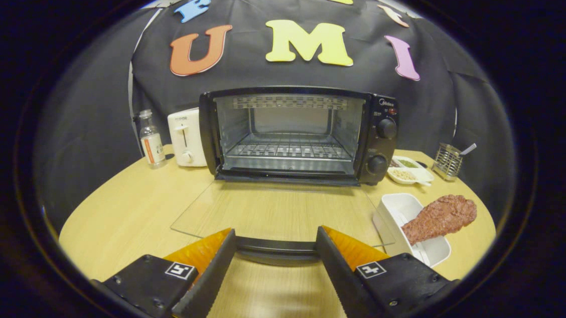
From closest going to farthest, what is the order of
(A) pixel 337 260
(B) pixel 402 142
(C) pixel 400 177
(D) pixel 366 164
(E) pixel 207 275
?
(E) pixel 207 275, (A) pixel 337 260, (D) pixel 366 164, (C) pixel 400 177, (B) pixel 402 142

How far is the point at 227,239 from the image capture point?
0.114m

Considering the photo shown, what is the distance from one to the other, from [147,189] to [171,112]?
1.511ft

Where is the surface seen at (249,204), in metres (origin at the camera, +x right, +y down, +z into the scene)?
(-0.053, 0.082, 0.241)

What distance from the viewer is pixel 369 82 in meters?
0.511

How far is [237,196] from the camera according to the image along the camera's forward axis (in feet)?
0.844

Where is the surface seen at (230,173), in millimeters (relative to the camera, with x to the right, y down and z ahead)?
(-94, 29, 277)

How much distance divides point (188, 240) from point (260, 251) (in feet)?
0.352

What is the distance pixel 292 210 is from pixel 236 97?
22.4 cm

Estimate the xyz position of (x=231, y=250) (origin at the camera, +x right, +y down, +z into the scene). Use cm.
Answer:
(-4.5, 9.1, 11.5)

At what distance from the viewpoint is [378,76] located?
1.625 ft

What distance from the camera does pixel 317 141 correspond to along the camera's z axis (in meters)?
0.412

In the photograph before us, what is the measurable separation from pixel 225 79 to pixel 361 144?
54.7 cm

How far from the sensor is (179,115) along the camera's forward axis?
0.993 ft

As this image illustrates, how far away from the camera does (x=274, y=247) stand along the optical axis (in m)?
0.130

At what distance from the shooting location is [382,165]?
0.790 feet

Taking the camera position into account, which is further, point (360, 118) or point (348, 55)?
point (348, 55)

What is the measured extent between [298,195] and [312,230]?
0.086 m

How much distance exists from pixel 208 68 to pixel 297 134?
477 millimetres

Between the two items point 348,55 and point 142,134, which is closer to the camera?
point 142,134

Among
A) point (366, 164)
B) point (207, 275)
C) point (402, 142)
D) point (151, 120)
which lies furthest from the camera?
point (402, 142)

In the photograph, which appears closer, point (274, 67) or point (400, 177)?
point (400, 177)

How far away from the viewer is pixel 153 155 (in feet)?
1.104
